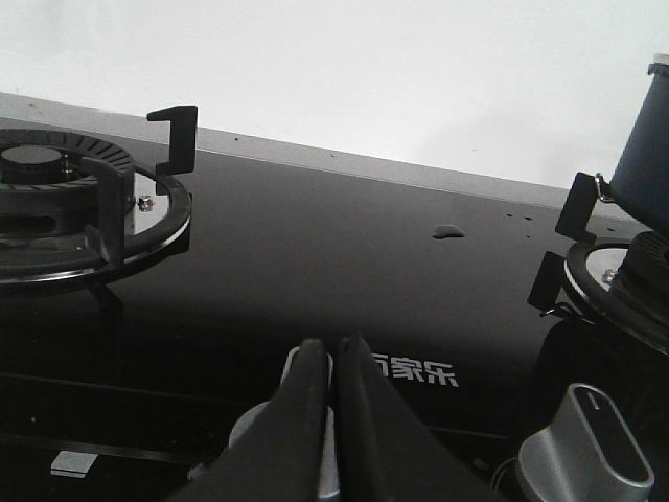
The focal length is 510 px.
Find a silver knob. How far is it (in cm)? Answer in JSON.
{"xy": [587, 452], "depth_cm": 16.6}
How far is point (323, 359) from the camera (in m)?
0.101
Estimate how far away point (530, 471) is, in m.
0.179
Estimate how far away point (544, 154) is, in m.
0.572
